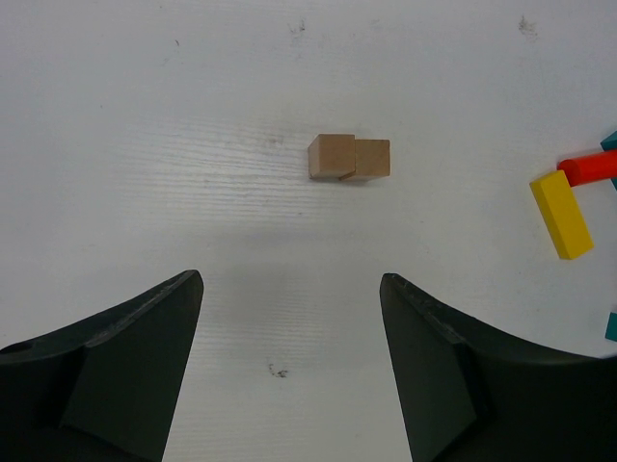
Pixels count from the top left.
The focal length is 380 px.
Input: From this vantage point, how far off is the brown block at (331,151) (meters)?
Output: 0.250 m
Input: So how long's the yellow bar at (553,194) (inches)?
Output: 3.0 in
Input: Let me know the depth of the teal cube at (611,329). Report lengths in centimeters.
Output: 34.1 cm
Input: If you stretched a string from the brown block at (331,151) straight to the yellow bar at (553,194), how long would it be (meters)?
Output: 0.205 m
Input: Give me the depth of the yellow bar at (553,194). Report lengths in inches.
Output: 12.4 in
